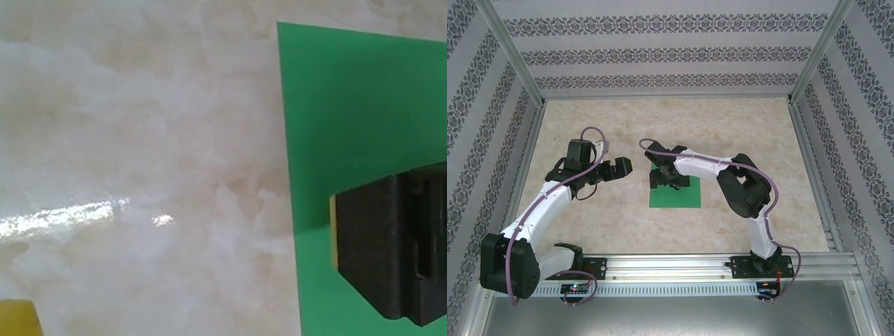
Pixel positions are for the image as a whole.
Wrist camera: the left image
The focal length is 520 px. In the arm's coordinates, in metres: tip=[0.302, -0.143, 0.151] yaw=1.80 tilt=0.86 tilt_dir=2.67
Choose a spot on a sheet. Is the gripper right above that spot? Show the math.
Sheet: pixel (380, 114)
Spot straight below the gripper: (89, 271)
Offset right in the picture ≈ 0.153 m
Offset up in the picture ≈ 0.081 m
Picture right, in the arm's axes = (cos(yaw), sin(yaw)) = (cos(1.80), sin(1.80)) = (-0.227, 0.974)
Picture up, in the arm's axes = (-sin(yaw), cos(yaw)) = (-0.974, -0.227)
Move = offset right × picture right + offset up × picture up = 0.153 × (-0.227, 0.974) + 0.081 × (-0.974, -0.227) = (-0.114, 0.131) m
New position = tip + move = (0.302, -0.143) + (-0.114, 0.131) = (0.188, -0.012) m
Length of the move = √((-0.114)² + 0.131²) = 0.174 m
Lined up (within 0.02 m)? 0.174 ≥ 0.02, so no
